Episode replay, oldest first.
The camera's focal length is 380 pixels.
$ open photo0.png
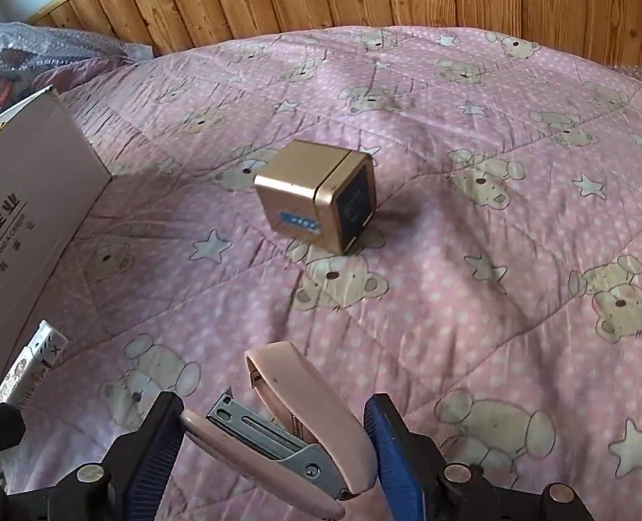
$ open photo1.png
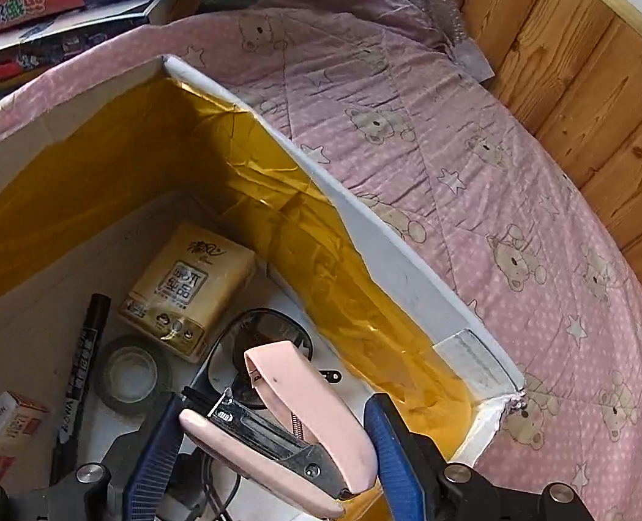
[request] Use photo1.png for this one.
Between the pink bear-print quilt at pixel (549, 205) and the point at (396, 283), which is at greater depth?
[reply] The pink bear-print quilt at pixel (549, 205), by depth.
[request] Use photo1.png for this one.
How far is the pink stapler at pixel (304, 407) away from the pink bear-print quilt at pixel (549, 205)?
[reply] That's roughly 36.4 centimetres.
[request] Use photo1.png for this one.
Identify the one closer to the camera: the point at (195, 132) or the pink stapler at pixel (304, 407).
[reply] Should be the pink stapler at pixel (304, 407).
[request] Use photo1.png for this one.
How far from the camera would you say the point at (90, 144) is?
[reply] Maybe 16.7 centimetres.
